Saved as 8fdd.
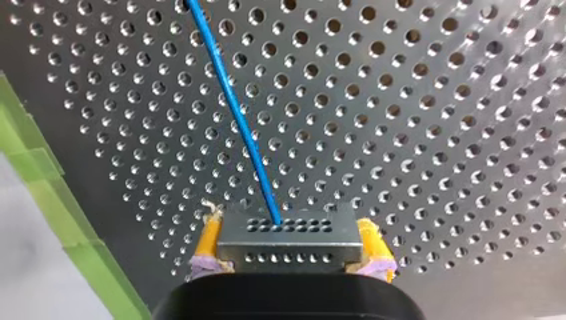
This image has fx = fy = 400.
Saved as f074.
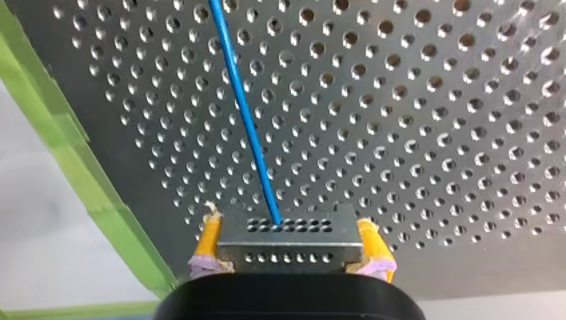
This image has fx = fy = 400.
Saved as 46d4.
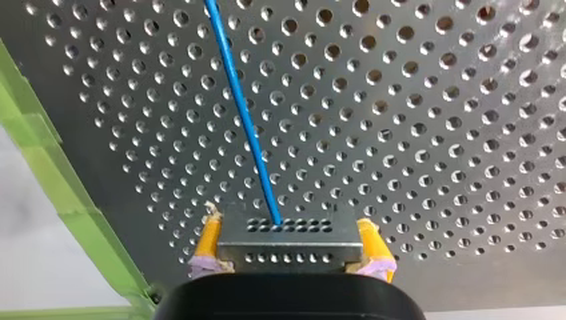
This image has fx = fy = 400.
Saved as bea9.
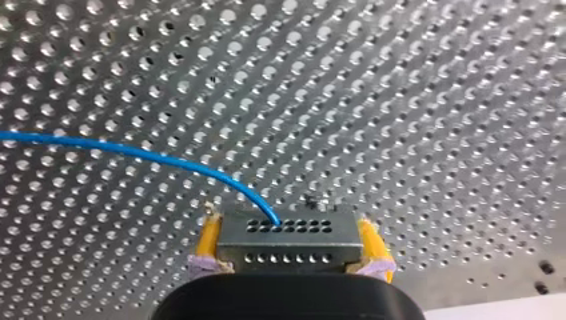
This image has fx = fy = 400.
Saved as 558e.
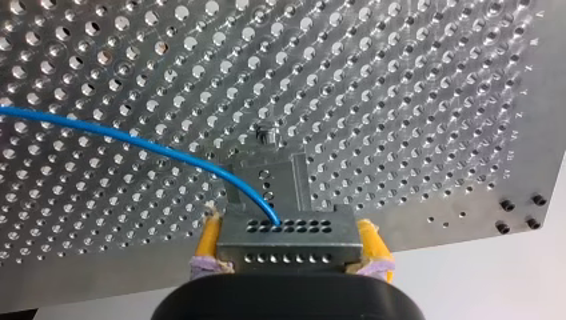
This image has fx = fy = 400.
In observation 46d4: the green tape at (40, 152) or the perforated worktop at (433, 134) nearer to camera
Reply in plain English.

The perforated worktop is closest.

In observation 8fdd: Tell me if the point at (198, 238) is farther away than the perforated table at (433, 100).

Yes

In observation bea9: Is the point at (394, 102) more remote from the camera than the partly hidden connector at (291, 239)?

Yes

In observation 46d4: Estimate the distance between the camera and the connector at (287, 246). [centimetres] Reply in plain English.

Somewhere near 11.2 centimeters.

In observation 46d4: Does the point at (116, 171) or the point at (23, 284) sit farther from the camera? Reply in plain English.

The point at (23, 284) is the more distant one.

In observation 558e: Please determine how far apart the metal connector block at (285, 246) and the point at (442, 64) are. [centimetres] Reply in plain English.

Around 23.9 centimeters.

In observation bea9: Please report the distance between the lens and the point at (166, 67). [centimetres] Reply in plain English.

Roughly 27.5 centimeters.

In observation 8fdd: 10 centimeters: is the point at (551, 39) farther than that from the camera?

Yes

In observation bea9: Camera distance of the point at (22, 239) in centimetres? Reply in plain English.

About 35.3 centimeters from the camera.

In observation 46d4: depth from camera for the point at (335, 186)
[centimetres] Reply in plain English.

Maybe 28.4 centimeters.

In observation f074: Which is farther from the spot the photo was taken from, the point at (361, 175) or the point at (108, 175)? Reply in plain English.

That's the point at (108, 175).

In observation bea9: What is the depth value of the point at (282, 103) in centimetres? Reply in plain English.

Maybe 29.1 centimeters.

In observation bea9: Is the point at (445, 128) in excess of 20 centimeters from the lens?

Yes

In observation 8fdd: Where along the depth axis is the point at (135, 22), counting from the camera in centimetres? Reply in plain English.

It's roughly 24.8 centimeters from the lens.

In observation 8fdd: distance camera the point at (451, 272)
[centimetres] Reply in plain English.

I'd estimate 30.4 centimeters.

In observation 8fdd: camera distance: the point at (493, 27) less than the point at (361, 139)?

Yes

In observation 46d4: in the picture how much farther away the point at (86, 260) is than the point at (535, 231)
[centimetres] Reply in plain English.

Around 10.4 centimeters, I think.

